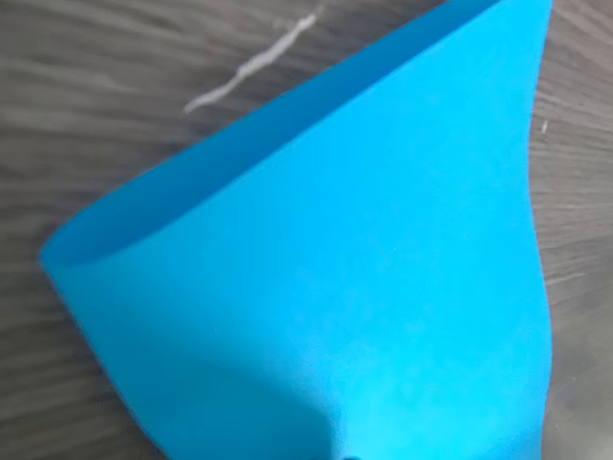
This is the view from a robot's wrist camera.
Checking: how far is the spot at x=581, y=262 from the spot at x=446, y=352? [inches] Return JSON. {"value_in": 2.8}
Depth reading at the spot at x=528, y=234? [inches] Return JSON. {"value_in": 4.7}
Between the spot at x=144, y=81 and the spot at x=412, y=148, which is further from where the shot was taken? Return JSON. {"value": "spot at x=412, y=148"}
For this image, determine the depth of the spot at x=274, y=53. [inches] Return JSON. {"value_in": 2.6}
